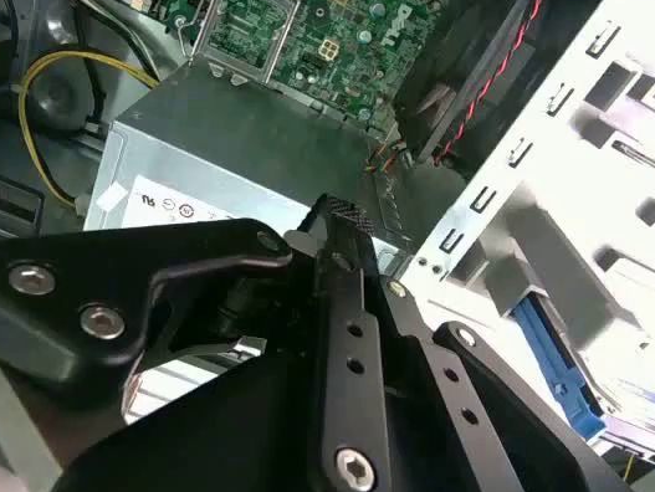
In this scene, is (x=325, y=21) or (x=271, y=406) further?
(x=325, y=21)

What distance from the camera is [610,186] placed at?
378 mm

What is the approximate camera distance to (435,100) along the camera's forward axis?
22.0 centimetres

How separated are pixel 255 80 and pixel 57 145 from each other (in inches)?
6.13

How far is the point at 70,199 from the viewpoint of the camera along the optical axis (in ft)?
0.948

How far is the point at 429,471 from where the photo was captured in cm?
7.7

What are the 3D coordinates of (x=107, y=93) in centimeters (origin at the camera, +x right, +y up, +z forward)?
(-15.4, 10.7, 34.0)

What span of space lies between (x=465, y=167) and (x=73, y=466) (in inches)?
7.08

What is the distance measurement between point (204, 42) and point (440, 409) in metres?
0.283

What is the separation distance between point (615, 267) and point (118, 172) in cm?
37.7

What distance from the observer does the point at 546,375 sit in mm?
333

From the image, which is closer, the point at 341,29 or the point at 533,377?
the point at 341,29

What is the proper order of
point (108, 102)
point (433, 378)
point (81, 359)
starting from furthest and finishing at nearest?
point (108, 102), point (433, 378), point (81, 359)

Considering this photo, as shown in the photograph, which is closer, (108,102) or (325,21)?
(325,21)

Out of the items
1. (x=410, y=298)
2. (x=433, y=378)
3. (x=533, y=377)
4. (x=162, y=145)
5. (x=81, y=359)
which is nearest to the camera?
(x=81, y=359)

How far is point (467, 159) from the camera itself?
0.202 metres

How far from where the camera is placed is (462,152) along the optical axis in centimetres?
20.5

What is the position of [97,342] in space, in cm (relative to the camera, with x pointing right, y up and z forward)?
(-3.2, -1.3, 6.6)

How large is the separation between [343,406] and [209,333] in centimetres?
4.2

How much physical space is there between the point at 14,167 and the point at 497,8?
28.1cm

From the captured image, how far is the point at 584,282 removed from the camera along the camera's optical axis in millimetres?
303

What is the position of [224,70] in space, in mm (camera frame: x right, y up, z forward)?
(-63, 107, 300)

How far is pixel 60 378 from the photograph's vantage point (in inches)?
2.50
